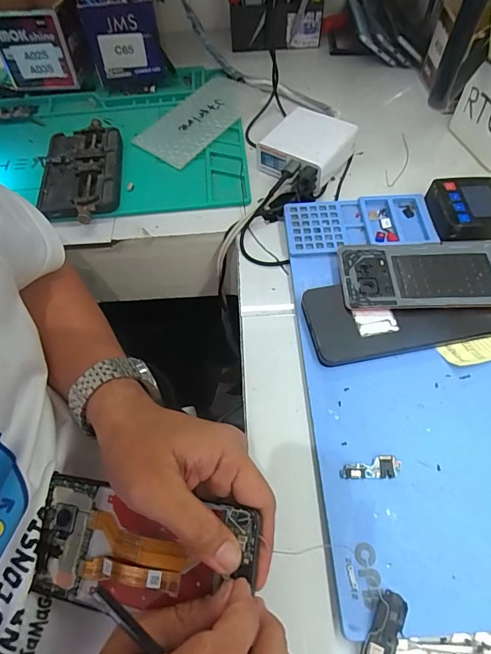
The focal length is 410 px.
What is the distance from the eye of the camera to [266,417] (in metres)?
0.340

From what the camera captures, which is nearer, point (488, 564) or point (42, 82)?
point (488, 564)

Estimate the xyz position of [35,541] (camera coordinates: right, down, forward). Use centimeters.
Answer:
(-14.1, 14.4, 27.4)

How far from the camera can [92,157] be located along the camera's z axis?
49.9 cm

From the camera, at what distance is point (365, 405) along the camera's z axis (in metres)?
0.335

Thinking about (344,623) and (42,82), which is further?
(42,82)

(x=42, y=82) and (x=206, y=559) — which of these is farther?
(x=42, y=82)

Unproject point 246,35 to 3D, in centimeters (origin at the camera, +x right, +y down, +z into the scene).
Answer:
(0.1, -48.7, 68.2)

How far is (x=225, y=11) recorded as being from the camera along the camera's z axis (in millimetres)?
670

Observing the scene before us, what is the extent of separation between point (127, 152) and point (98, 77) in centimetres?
16.4

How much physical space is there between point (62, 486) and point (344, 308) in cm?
26.6

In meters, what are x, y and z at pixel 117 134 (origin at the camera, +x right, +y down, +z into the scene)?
(-0.167, -0.252, 0.535)

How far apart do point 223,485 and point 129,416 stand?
76 mm

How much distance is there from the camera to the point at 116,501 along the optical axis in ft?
0.917

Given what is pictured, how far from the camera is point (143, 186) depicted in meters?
0.494

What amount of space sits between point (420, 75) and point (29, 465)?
0.709 m

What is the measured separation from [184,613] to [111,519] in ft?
0.272

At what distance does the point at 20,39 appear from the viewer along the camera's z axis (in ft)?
1.799

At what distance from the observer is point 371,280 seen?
378 mm

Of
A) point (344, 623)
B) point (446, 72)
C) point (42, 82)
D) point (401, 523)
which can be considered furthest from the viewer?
point (42, 82)

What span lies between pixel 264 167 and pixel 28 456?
1.307 ft

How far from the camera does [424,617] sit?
25.9 cm

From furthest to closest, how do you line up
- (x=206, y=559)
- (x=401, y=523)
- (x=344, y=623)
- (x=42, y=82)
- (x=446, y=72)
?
1. (x=42, y=82)
2. (x=446, y=72)
3. (x=401, y=523)
4. (x=344, y=623)
5. (x=206, y=559)
